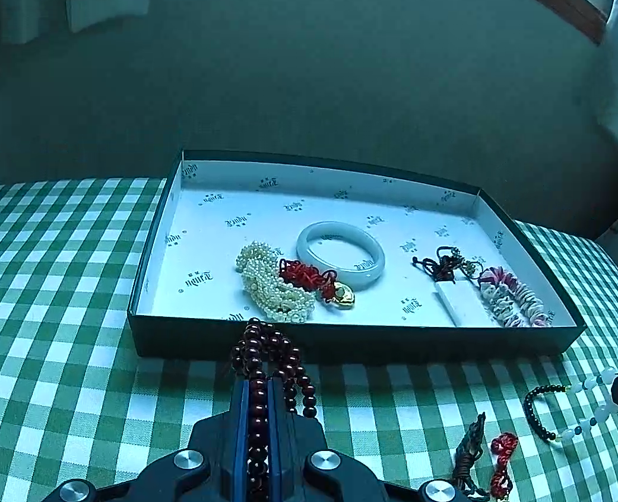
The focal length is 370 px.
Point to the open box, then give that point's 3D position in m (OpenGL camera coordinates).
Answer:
(354, 340), at (0.025, -0.047, -0.189)

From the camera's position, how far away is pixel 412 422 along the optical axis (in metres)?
0.18

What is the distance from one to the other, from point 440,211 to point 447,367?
216mm

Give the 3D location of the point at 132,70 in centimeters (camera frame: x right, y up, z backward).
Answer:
(-25.5, 28.9, -46.4)

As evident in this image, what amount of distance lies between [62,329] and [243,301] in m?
0.12

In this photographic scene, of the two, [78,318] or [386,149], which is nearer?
[78,318]

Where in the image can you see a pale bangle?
(340,254)

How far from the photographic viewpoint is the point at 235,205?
1.027 ft

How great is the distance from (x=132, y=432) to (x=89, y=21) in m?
0.38

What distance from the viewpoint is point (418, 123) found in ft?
1.92

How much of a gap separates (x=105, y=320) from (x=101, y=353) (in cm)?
2.5

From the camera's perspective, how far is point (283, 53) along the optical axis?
1.610ft

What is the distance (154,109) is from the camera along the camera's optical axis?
0.51 meters

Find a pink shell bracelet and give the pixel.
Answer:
(514, 296)

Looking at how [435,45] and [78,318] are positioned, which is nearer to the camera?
[78,318]

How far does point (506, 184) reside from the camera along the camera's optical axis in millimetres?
675

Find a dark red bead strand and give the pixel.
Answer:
[271, 355]

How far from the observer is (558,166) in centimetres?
65.0

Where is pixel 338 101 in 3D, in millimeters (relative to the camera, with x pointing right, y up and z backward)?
(53, 240, -550)

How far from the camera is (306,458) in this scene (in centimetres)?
7.4
